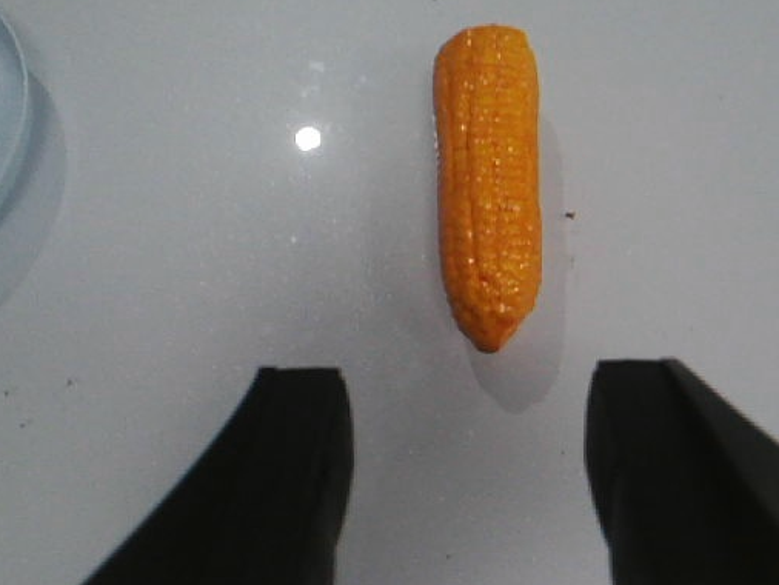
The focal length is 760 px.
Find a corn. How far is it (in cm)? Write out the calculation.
Pixel: (484, 66)
Edges: (485, 27), (492, 351)
Size in the image = √((492 - 485)² + (351 - 27)²) = 324 px
Actual size ≈ 13.0 cm
Distance from the camera = focal length · actual size / size in the image = 760 · 13.0 / 324 = 30.5 cm
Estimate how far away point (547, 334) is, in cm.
29.7
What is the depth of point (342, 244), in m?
0.315
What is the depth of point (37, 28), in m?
0.366
